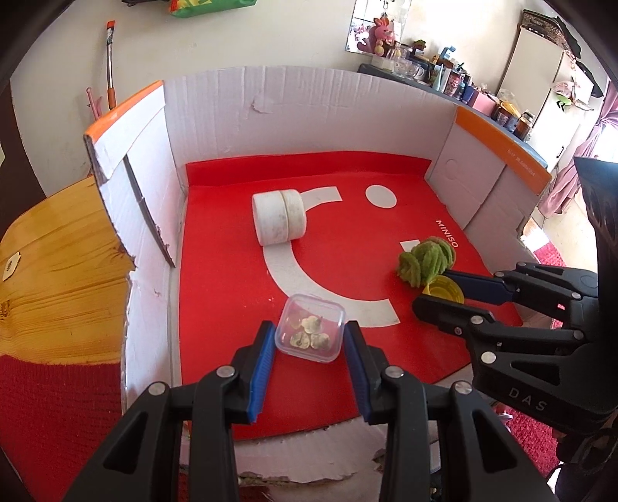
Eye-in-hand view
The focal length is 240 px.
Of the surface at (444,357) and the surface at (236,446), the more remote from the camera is the surface at (444,357).
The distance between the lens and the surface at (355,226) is 0.191 m.
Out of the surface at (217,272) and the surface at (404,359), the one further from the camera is the surface at (217,272).
